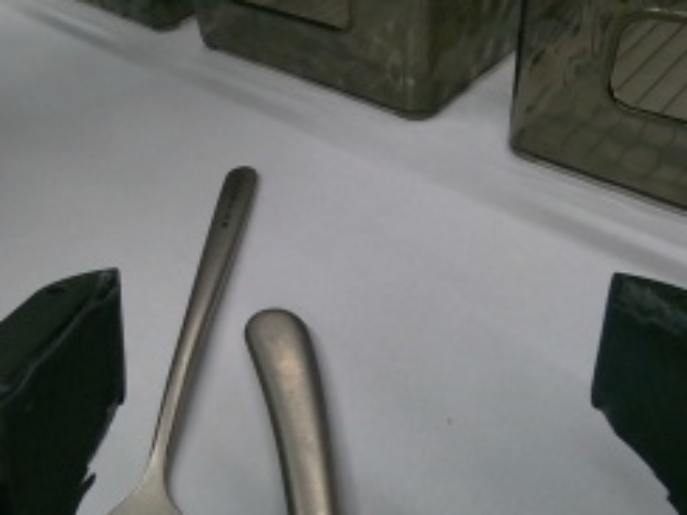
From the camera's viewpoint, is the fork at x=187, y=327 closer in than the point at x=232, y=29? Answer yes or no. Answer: Yes
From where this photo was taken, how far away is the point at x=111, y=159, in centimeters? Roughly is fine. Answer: Roughly 26 cm
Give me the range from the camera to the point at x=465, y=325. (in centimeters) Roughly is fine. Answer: Roughly 18 cm
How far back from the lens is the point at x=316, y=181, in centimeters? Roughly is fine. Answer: Roughly 23 cm
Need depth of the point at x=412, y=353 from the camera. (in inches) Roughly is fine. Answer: Roughly 7 in
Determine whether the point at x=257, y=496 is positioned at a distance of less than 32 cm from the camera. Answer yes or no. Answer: Yes
